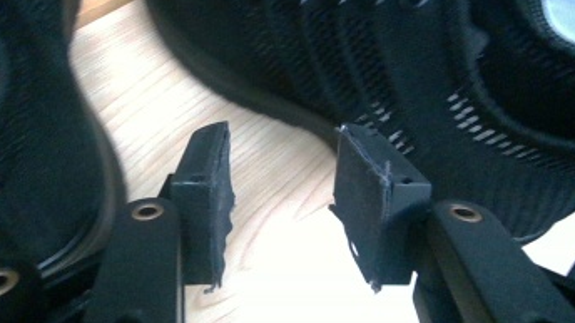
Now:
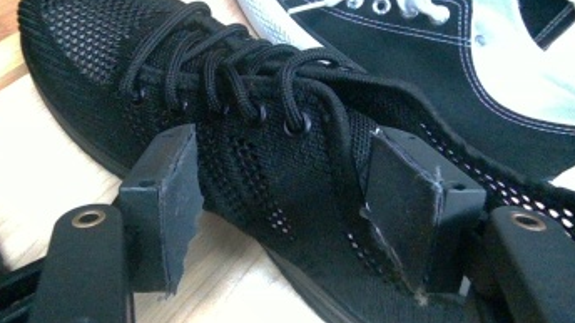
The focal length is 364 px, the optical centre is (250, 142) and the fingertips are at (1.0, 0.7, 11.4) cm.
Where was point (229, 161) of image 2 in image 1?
[342, 42]
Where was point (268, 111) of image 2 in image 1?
out of view
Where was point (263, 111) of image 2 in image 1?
out of view
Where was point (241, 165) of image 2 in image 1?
[352, 45]
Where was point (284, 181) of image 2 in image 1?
[396, 54]
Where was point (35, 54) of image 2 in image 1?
out of view
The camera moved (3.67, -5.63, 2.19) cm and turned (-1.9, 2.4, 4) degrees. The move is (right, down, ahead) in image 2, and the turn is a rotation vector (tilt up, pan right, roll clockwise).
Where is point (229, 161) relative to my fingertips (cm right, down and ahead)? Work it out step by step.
Match in image 1: (342, 42)
Lens distortion: small
Without the rotation = (342, 42) rotated by (1.9, -2.4, -4) degrees = (319, 24)
Parallax in y = 24 - 161 = -137 px
Pixels from centre = 24 - 142 = -118 px
Depth = (focal length × move down - pixels from centre × move ahead) / parallax = (364 × (-5.63) - (-118) × 2.19) / (-137) = (-2049.32 - (-258.42)) / (-137) = -1790.9 / (-137) = 13.1 cm
Right of the camera = (x - centre x) × depth / focal length = (229 - 250) × 13.1 / 364 = -0.8 cm
Down from the camera = (y - centre y) × depth / focal length = (161 - 142) × 13.1 / 364 = 0.7 cm
From the fingertips = (right, down, depth) - fingertips = (-0.8, 0.7, 13.1) - (1.0, 0.7, 11.4) = (-1.8, 0.0, 1.7) cm
Would closing now pinch that exact spot? no
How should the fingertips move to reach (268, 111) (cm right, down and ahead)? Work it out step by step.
Match in image 1: out of view, so can't triangulate
Depth ≈ 12.1 cm
Right of the camera = (x - centre x) × depth / focal length = (268 - 250) × 12.1 / 364 = 0.6 cm
Down from the camera = (y - centre y) × depth / focal length = (111 - 142) × 12.1 / 364 = -1.0 cm
From the fingertips = (right, down, depth) - fingertips = (0.6, -1.0, 12.1) - (1.0, 0.7, 11.4) = (-0.4, -1.7, 0.7) cm
Would closing now pinch that exact spot? maybe
